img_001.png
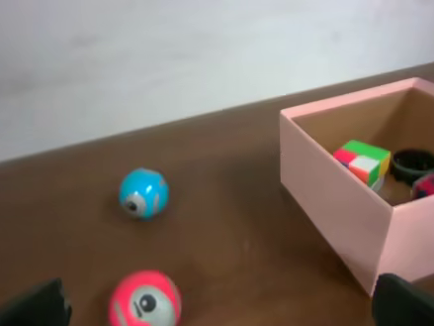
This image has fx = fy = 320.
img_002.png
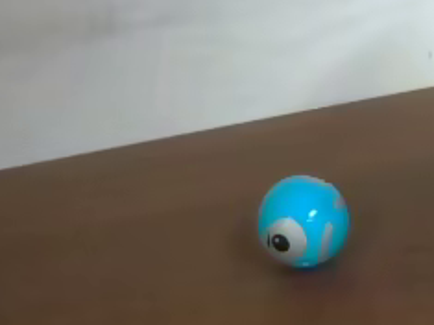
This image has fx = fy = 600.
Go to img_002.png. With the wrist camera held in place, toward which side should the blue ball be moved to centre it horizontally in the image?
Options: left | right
left
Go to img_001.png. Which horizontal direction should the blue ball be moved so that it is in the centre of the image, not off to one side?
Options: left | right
right
